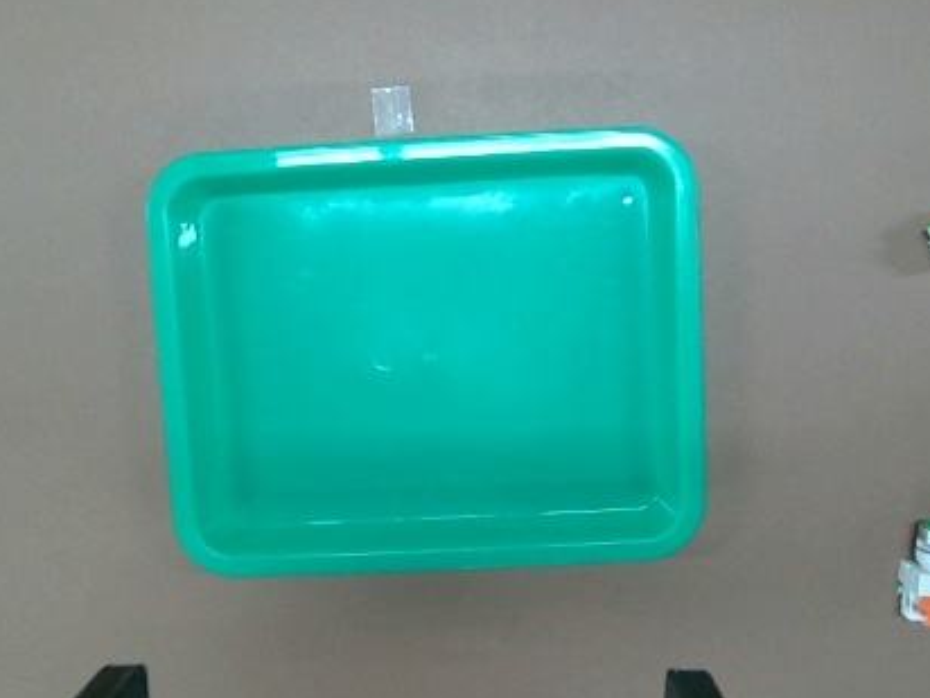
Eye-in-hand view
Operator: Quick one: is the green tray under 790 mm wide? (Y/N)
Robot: Y.
